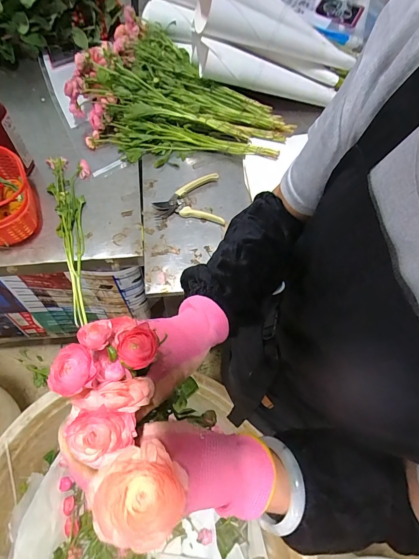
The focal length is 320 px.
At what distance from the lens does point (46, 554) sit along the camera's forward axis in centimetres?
78.2

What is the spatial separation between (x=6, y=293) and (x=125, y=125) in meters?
0.59

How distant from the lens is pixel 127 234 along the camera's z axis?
2.371 feet

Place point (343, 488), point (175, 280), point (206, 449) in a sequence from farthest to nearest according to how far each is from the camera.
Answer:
point (175, 280) > point (343, 488) > point (206, 449)

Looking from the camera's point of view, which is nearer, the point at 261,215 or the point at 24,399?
the point at 261,215

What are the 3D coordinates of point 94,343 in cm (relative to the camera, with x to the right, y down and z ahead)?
(-7.6, 4.2, 20.6)

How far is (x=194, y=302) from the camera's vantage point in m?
0.31

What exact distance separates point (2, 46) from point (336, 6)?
1.11m

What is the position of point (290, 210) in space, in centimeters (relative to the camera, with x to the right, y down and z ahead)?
(9.2, -8.0, 38.1)

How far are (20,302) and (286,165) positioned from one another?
877 millimetres

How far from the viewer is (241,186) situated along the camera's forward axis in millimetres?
789

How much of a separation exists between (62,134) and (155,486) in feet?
3.03

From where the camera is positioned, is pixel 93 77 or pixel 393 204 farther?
pixel 93 77

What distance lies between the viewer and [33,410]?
739mm

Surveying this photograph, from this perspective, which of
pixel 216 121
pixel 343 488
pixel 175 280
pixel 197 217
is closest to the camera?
pixel 343 488

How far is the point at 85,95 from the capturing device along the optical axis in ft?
2.71

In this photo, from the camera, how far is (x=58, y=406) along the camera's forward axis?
2.558 ft

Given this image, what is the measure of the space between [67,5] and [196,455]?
1385 millimetres

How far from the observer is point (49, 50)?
0.99m

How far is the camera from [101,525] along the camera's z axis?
16.9 centimetres

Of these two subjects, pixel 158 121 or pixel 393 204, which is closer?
pixel 393 204

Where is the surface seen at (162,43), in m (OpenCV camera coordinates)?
(-0.135, -0.659, 0.905)

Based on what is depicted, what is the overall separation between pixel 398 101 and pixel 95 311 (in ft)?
3.17
